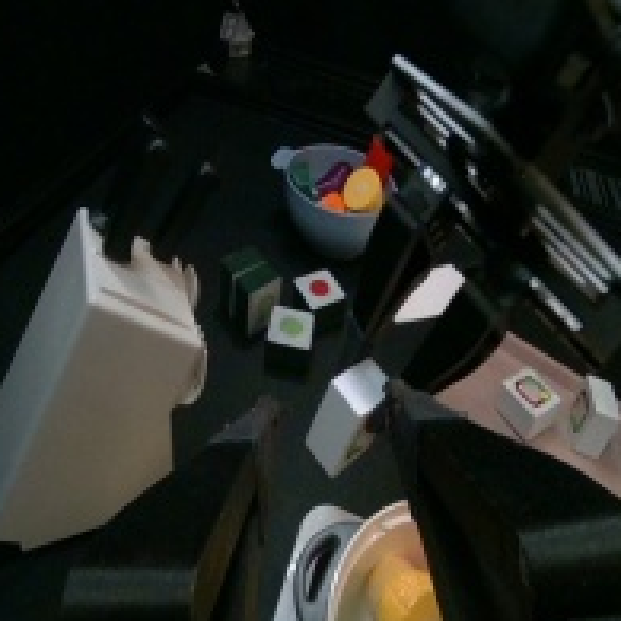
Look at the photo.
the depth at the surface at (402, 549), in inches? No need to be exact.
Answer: Around 8 in.
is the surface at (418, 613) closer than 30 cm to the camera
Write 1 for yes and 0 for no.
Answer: 1
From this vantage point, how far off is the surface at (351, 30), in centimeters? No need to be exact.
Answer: The surface at (351, 30) sits about 59 cm away.
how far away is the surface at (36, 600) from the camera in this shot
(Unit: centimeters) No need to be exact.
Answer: Around 21 cm.
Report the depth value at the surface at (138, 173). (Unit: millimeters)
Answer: About 200 mm.
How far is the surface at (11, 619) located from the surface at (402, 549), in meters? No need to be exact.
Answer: Estimated: 0.17 m.
